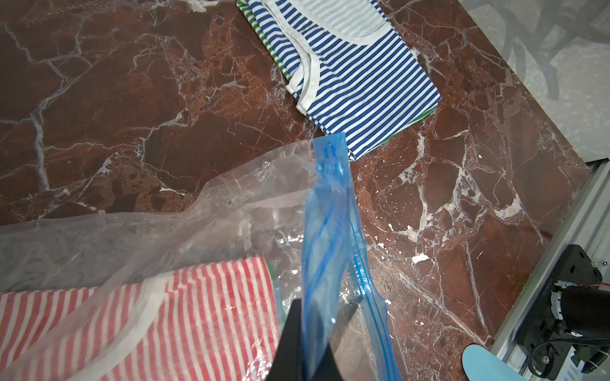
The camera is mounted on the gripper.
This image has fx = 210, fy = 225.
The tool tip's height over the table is 6.6 inches.
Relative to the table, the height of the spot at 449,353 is 0.0 inches.
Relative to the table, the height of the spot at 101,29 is 0.0 inches.
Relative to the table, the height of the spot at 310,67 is 1.0 inches.
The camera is 10.6 inches above the table.
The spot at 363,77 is 0.8 inches above the table.
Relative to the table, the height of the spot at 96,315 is 0.7 inches.
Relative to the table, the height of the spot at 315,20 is 0.7 inches.
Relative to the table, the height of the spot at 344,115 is 0.9 inches.
